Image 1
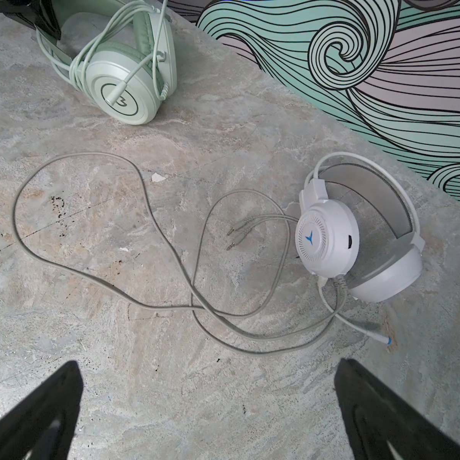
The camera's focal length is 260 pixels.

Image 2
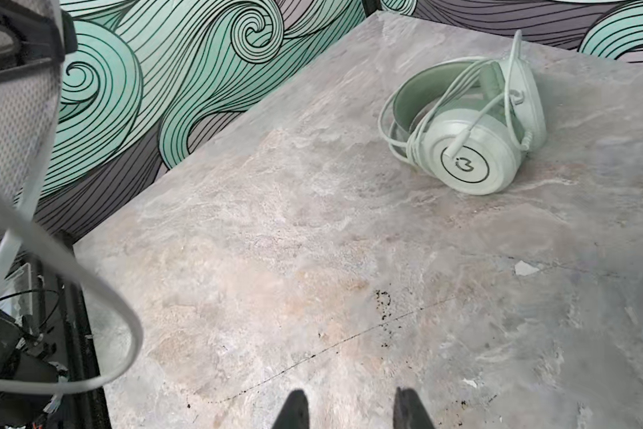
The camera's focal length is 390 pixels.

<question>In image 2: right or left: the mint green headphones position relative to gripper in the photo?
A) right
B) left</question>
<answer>A</answer>
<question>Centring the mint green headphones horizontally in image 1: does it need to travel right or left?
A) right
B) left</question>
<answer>A</answer>
